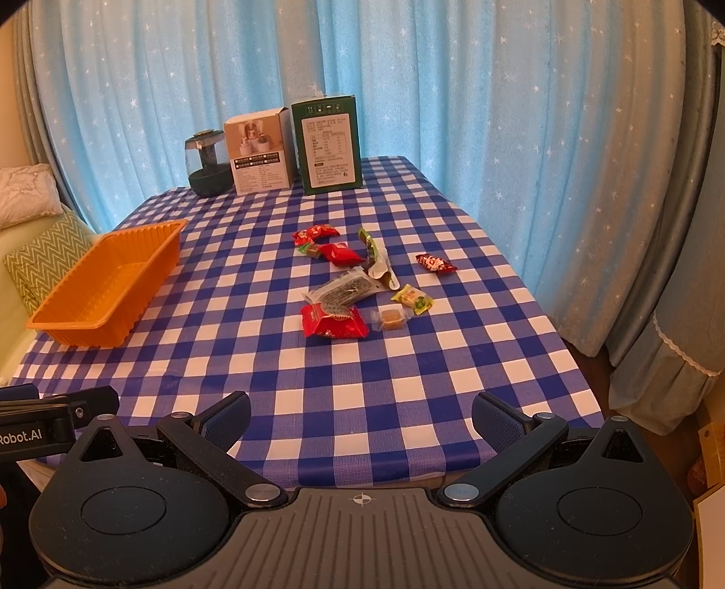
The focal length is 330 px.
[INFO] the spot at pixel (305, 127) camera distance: 584 millimetres
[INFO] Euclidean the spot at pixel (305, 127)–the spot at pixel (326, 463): 594 millimetres
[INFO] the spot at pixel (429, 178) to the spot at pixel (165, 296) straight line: 827 millimetres
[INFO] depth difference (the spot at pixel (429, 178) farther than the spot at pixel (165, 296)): 526 millimetres
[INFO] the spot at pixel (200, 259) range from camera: 517 millimetres
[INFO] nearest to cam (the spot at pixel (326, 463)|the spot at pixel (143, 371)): the spot at pixel (326, 463)
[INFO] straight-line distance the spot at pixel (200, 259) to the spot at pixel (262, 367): 285 millimetres
